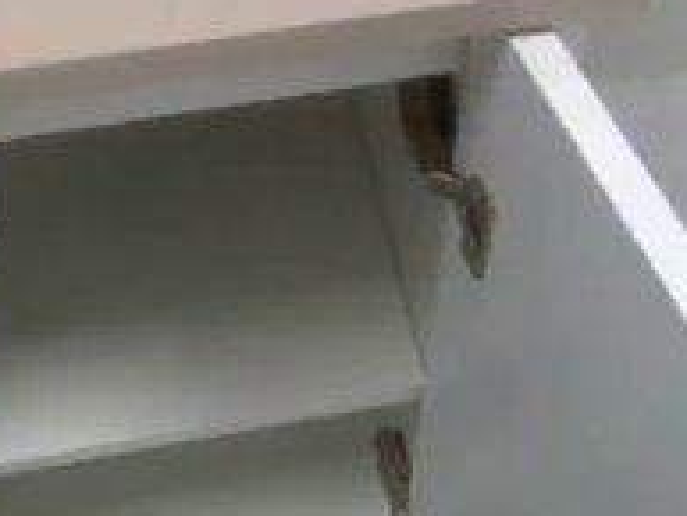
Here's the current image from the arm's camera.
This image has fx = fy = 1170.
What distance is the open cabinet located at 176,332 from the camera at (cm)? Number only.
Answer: 72.6
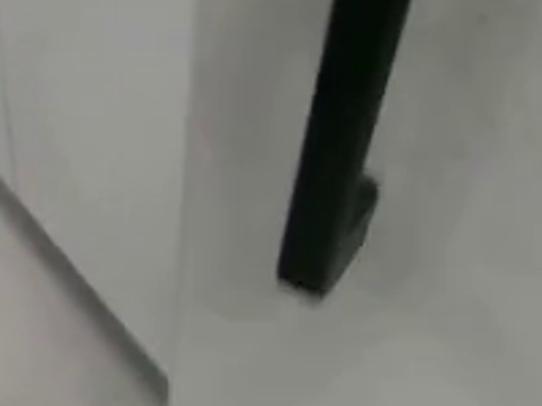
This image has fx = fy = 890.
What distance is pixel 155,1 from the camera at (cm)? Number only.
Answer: 42.9
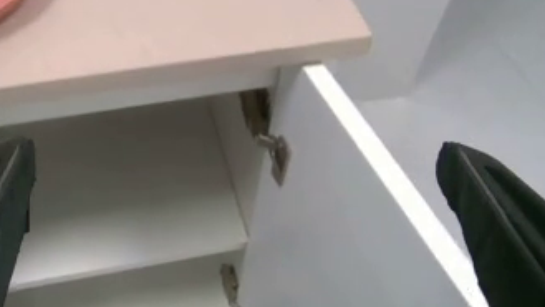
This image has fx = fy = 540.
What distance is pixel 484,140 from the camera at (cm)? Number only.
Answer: 141.3
